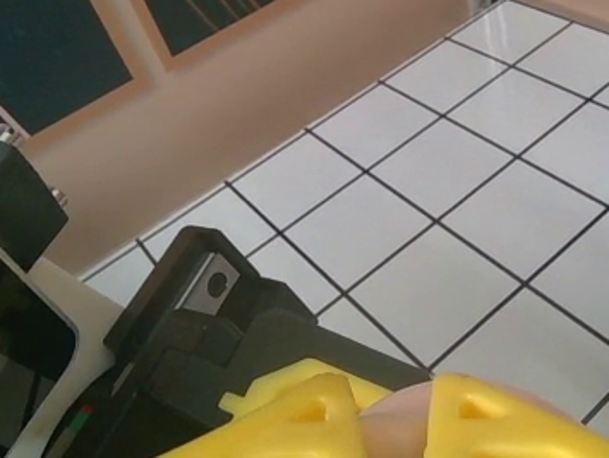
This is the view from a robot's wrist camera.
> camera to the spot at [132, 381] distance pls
14.2 cm.
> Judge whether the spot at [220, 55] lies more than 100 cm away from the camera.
No.
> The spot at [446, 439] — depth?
7.3 cm.
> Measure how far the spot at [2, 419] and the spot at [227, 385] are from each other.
3.8 cm.
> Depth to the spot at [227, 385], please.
13.3 cm.
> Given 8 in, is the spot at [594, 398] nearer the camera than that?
No.
